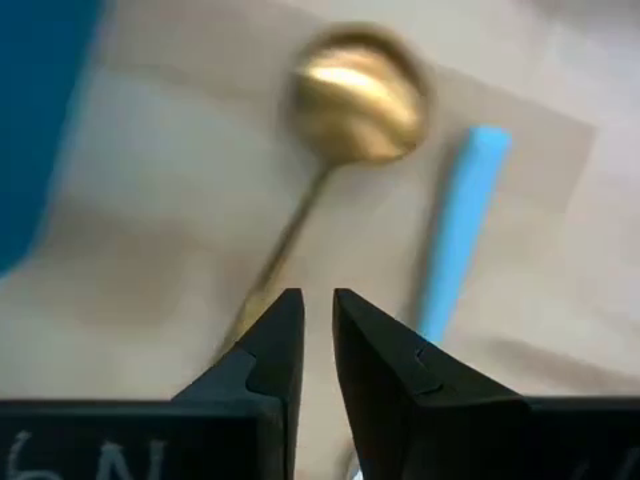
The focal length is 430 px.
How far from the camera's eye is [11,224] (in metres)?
0.142

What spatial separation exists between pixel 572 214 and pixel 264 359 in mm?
151

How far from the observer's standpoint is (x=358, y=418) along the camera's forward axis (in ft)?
0.298

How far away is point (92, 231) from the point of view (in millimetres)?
147

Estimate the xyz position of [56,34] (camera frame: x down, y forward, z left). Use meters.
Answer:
(-0.069, 0.136, 0.088)

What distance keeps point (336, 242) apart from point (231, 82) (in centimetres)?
6.8

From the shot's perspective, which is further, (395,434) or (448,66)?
(448,66)

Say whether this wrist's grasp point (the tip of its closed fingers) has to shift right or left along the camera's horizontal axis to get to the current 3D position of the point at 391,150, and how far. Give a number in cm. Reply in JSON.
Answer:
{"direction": "right", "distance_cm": 2.2}

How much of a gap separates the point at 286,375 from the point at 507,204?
132 mm

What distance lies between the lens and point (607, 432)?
3.8cm

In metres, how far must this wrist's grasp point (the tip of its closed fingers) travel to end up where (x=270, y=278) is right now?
0.053

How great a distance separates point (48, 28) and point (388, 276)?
0.146 m

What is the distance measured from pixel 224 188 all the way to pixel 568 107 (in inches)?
5.16

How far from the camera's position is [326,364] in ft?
0.542

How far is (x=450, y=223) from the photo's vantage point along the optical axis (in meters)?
0.164

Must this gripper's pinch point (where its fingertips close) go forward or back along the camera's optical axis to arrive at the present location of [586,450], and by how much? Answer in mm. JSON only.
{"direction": "back", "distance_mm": 72}

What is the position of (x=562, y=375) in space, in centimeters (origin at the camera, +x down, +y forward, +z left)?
(5.4, 18.0, -9.6)

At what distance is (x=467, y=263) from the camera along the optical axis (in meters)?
0.166

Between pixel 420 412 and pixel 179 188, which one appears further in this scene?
pixel 179 188

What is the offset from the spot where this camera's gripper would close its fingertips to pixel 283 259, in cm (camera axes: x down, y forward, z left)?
(-1.0, 4.9, 1.5)

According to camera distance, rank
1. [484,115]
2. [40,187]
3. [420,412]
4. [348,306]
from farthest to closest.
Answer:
[484,115], [40,187], [348,306], [420,412]

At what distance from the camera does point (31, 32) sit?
0.442ft

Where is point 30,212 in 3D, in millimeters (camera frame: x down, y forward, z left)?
(-10, 143, 101)

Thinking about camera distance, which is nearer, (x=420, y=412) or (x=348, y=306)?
(x=420, y=412)

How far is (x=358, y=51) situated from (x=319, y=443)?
0.145 metres

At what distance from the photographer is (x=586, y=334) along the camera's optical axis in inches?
7.07

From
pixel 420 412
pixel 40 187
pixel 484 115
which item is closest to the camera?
pixel 420 412
